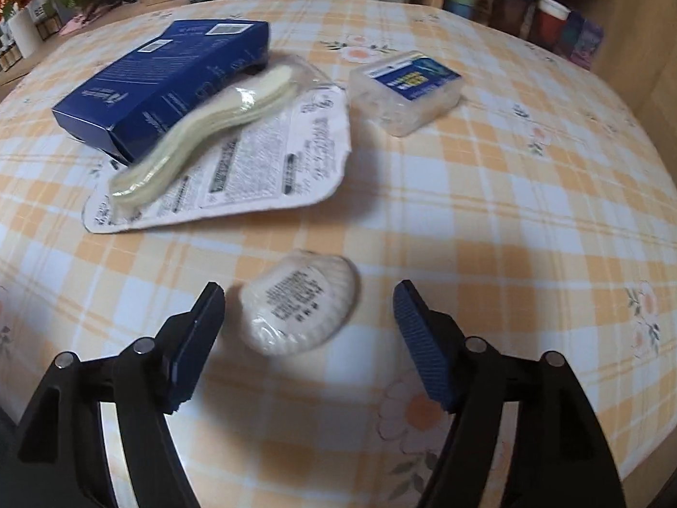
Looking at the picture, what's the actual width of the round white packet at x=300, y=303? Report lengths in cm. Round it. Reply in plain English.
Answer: The physical width of the round white packet at x=300, y=303 comes out to 4 cm.
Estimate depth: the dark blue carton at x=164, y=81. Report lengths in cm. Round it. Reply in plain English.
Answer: The z-distance from the camera to the dark blue carton at x=164, y=81 is 14 cm.
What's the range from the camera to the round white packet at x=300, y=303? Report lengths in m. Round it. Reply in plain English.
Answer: Relative to the camera, the round white packet at x=300, y=303 sits at a depth of 0.11 m.
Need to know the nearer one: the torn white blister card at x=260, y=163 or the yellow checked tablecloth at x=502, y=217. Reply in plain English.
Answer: Weighing the torn white blister card at x=260, y=163 against the yellow checked tablecloth at x=502, y=217 for camera distance, the nearer is the torn white blister card.
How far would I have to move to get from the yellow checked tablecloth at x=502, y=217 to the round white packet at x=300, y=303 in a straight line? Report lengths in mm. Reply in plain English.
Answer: The distance of the yellow checked tablecloth at x=502, y=217 from the round white packet at x=300, y=303 is about 125 mm.
